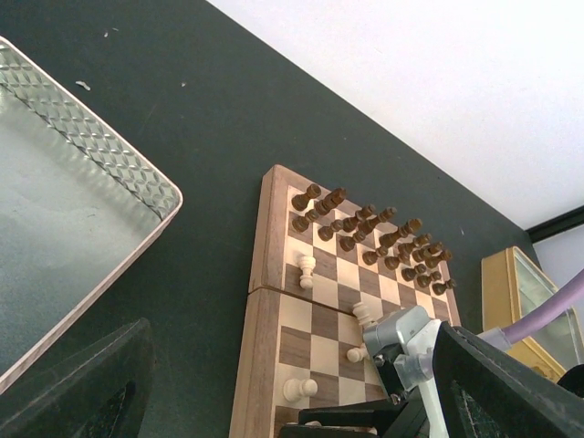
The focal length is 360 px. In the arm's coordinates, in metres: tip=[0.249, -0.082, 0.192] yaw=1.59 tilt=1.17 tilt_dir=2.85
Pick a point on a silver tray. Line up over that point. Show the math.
Silver tray: at (86, 203)
Spot straight below the gripper: (119, 414)
Error right in the image ≈ -0.063 m
Error up in the image ≈ 0.136 m
Image right, in the arm's axes = (cos(yaw), sin(yaw)) = (cos(1.59), sin(1.59)) = (-0.019, 1.000)
Image up, in the arm's axes = (-sin(yaw), cos(yaw)) = (-1.000, -0.019)
Move = error right × image right + error up × image up = -0.063 × (-0.019, 1.000) + 0.136 × (-1.000, -0.019) = (-0.135, -0.066) m
Goal = tip + move = (0.249, -0.082) + (-0.135, -0.066) = (0.114, -0.148) m
Length of the move = √((-0.135)² + (-0.066)²) = 0.150 m
Lined up already (within 0.02 m)? 0.150 ≥ 0.02, so no
